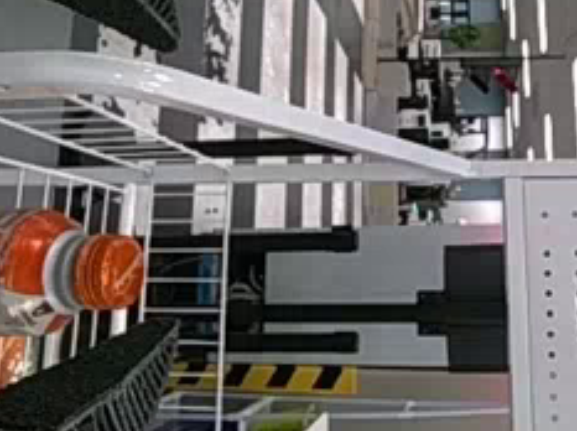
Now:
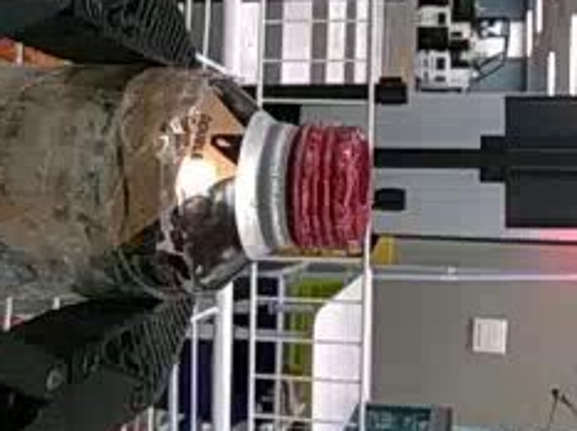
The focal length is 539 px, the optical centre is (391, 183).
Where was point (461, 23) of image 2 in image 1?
[441, 123]
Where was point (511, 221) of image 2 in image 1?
[454, 366]
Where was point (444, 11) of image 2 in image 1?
[423, 113]
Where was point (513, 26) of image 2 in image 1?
[493, 121]
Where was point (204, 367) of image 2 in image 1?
out of view
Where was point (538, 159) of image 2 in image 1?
[471, 313]
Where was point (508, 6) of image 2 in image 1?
[485, 105]
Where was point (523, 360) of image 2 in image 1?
out of view
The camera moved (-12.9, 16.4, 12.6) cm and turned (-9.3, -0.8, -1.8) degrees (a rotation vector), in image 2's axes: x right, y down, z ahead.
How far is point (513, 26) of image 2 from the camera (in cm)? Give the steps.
Same point in image 1: (493, 121)
Lens distortion: small
Corrected for the turn = (493, 121) rotated by (9.3, 0.8, 1.8) degrees = (508, 33)
Parallax in y = 33 - 26 = 7 px, too small to triangulate
Estimated depth: about 974.1 cm
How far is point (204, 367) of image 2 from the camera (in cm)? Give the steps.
Same point in image 1: out of view, so can't triangulate
Estimated depth: about 153.3 cm
